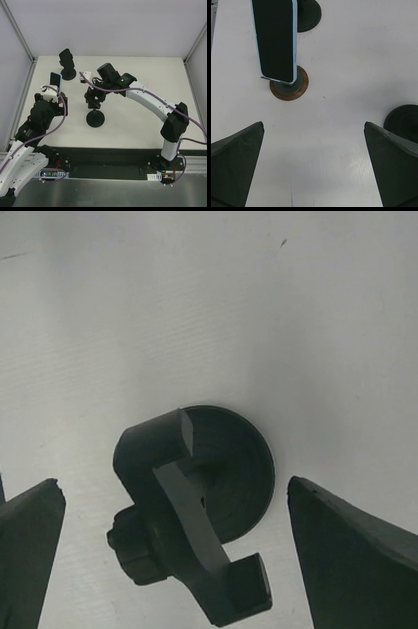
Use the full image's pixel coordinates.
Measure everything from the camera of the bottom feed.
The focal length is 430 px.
The fingertips would draw level with the empty stand at pixel (205, 466) after a forward move of 11 cm.
The arm's lateral step to align the jaws with the empty stand at pixel (205, 466) is 2 cm right.
